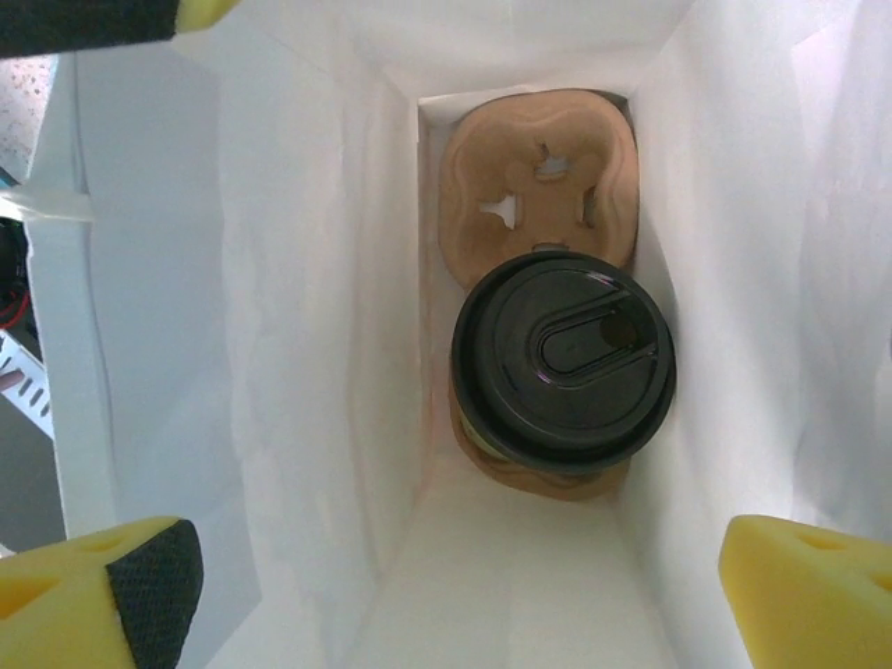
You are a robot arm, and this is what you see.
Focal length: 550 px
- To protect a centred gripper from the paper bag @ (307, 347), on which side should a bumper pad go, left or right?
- Left.
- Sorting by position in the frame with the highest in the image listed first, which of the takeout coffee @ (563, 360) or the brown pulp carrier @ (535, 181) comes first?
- The brown pulp carrier.
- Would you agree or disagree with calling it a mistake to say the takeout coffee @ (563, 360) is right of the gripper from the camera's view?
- Disagree.
